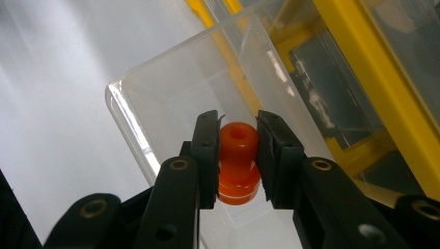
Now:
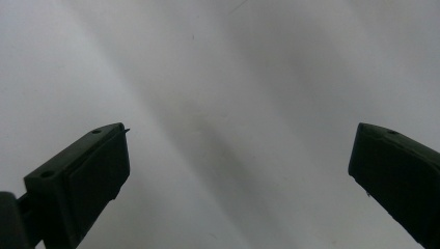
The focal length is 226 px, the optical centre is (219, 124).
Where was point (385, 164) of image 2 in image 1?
on the gripper
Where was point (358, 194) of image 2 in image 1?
out of view
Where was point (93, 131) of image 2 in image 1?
on the gripper
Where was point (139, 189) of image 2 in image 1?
out of view
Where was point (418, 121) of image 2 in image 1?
out of view
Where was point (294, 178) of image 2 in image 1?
out of view
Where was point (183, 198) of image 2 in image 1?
out of view
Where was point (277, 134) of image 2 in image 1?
out of view
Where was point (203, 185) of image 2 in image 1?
out of view
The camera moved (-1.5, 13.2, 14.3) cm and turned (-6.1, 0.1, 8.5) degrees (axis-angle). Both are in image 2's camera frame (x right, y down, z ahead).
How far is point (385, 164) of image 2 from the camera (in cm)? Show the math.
Same point in image 1: it moves with the camera, so can't triangulate
Depth ≈ 7.3 cm
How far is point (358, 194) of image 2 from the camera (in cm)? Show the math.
Same point in image 1: out of view, so can't triangulate
Depth ≈ 17.1 cm
